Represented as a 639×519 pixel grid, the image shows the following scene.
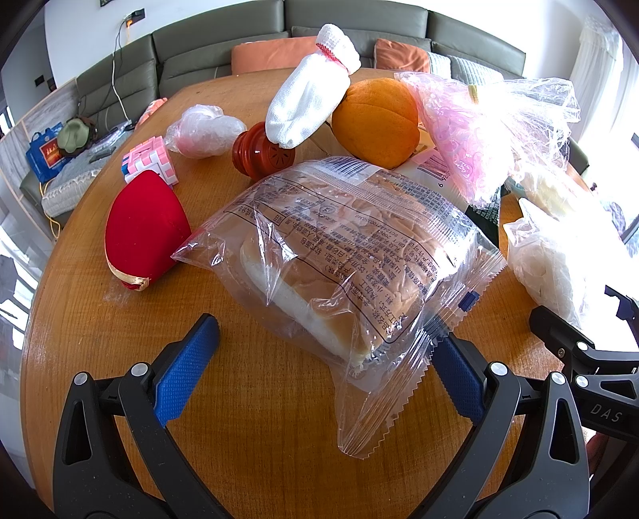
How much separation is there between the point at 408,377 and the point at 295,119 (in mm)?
128

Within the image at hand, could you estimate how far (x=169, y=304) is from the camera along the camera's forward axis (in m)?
0.121

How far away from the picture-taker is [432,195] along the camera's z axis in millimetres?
102

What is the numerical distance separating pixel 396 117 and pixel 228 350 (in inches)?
6.24

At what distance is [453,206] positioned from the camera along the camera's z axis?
3.90 inches

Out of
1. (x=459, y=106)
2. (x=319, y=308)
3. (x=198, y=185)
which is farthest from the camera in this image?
(x=198, y=185)

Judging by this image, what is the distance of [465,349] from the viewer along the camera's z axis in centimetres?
7.8

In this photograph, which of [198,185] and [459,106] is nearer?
[459,106]

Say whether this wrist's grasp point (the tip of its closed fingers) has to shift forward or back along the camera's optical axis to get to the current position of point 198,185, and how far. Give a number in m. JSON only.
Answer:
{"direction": "forward", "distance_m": 0.049}

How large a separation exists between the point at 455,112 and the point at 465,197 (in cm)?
4.7

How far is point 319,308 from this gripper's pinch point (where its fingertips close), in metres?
0.055

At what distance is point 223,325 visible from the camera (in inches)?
4.61

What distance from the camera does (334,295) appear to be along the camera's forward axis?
0.078m

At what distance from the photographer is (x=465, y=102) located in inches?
4.04

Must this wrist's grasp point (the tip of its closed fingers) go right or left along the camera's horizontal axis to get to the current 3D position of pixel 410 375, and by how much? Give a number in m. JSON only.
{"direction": "right", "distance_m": 0.033}

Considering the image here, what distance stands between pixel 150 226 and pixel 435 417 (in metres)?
0.179

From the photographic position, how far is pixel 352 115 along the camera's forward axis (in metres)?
0.129

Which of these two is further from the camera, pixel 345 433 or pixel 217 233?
pixel 217 233

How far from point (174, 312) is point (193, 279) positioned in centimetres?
2.3

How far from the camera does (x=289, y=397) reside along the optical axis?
0.098 m

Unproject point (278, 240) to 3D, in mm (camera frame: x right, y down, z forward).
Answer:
(-16, -6, 92)

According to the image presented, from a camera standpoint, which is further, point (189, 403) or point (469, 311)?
point (469, 311)

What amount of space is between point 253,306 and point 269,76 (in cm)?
45.3

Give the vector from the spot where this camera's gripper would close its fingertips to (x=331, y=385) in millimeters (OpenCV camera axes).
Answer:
(5, 24, -29)

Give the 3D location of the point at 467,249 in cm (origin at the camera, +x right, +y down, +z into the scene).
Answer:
(6.0, -0.2, 9.0)

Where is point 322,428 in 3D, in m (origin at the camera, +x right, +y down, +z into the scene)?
(0.001, 0.076, 0.090)

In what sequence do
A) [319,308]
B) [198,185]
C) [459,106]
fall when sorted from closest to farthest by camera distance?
[319,308] < [459,106] < [198,185]
